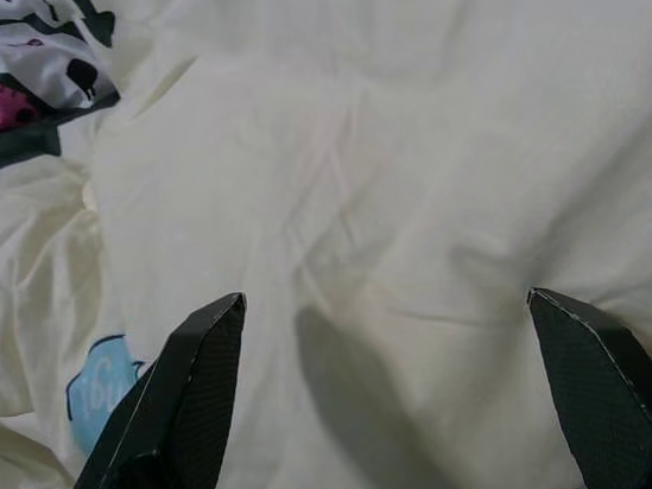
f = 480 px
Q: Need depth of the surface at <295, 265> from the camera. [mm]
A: 142
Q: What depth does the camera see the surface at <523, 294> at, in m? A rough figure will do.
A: 0.11
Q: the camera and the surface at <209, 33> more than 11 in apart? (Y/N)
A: N
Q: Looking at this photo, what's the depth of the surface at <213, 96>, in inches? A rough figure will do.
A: 7
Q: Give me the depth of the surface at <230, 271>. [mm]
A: 154
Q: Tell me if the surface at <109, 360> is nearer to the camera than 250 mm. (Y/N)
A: Y
